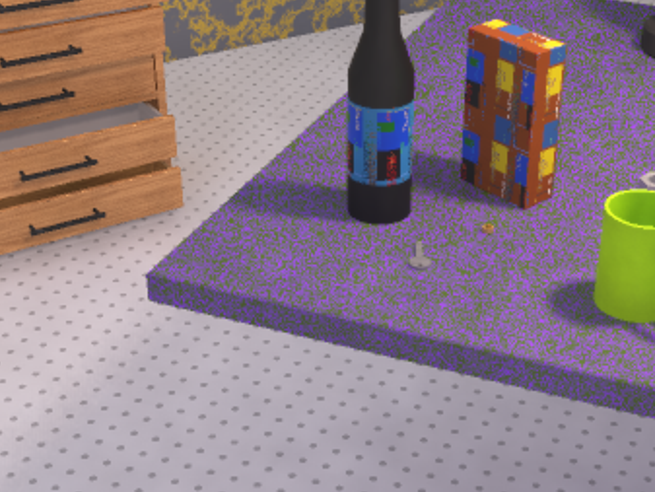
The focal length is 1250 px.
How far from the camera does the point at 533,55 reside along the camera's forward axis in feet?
3.621

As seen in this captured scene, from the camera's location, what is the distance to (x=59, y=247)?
2.584 m

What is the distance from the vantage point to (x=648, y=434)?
2.026 meters

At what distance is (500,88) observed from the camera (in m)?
1.150

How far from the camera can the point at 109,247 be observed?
258.3 cm

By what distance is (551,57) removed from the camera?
1.114 metres

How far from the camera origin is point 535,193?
46.38 inches

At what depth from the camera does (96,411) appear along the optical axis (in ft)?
6.904

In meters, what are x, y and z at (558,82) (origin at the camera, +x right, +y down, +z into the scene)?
(0.212, -0.150, 1.136)

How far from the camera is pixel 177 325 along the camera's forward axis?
2.328m

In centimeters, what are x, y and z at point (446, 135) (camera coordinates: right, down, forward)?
(12.6, -11.8, 132.7)
